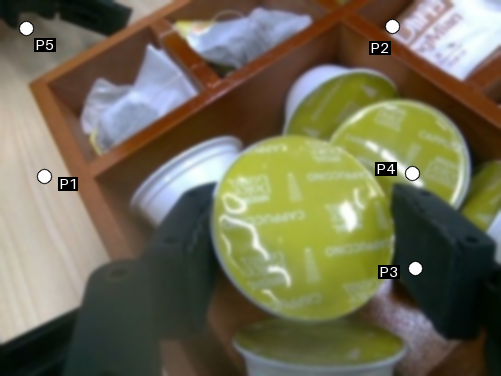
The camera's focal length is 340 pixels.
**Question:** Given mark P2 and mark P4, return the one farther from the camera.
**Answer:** mark P2

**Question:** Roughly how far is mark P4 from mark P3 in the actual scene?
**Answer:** ~4.6 cm

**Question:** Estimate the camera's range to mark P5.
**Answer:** ~27.7 cm

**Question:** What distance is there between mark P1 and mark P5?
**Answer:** ~15.0 cm

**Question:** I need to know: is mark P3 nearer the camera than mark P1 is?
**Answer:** yes

